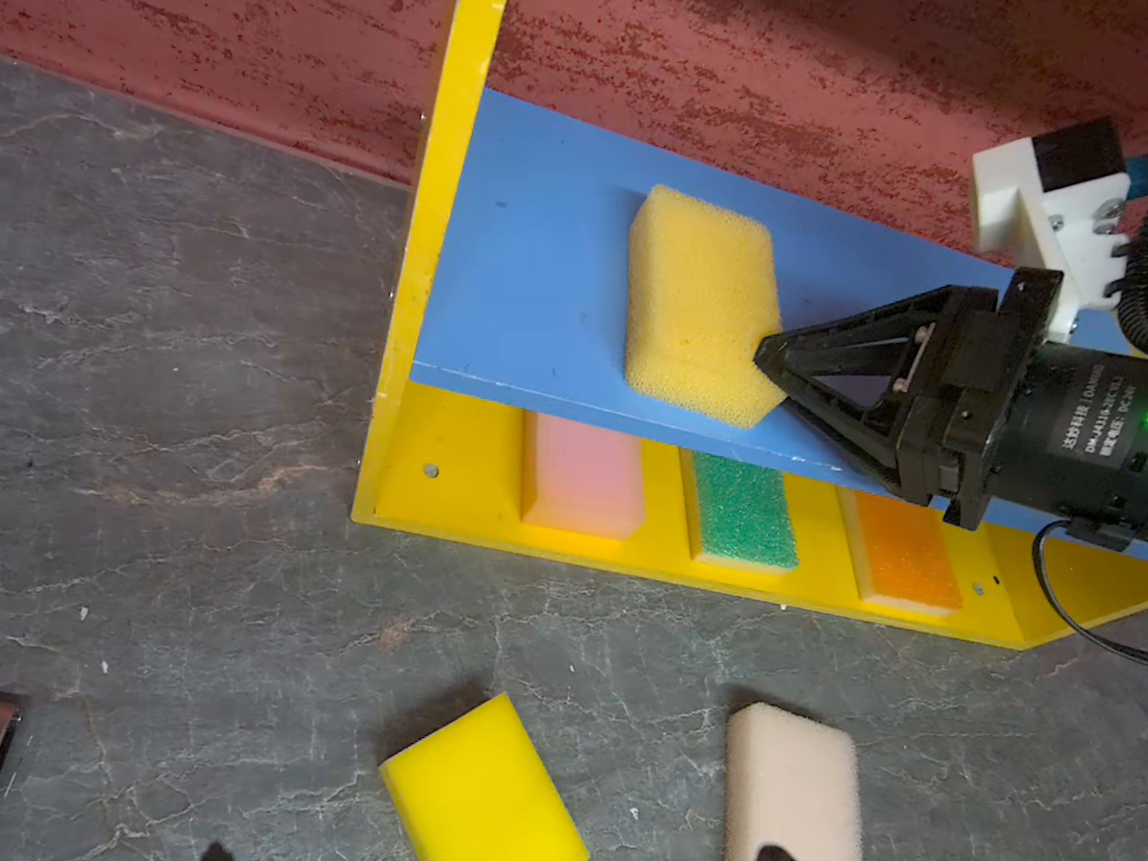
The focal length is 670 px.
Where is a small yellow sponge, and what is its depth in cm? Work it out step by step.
Pixel: (707, 309)
Edge pixels: (629, 304), (778, 310)
Span in pixels = sqrt((778 - 629)^2 + (310 - 304)^2) = 149 px
Real span ≈ 7.3 cm
Distance = focal length * real span / span in pixels = 670 * 7.3 / 149 = 32.8 cm
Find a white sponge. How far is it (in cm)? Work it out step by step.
Pixel: (791, 757)
Edge pixels: (726, 819), (859, 819)
Span in pixels = 859 - 726 = 133 px
Real span ≈ 7.7 cm
Distance = focal length * real span / span in pixels = 670 * 7.7 / 133 = 38.8 cm
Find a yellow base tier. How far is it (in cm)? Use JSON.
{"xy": [450, 478], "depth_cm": 41.8}
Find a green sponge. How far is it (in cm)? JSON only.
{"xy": [732, 495], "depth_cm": 45.0}
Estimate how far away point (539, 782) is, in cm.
33.4
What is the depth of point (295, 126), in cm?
54.0
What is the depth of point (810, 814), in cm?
37.0
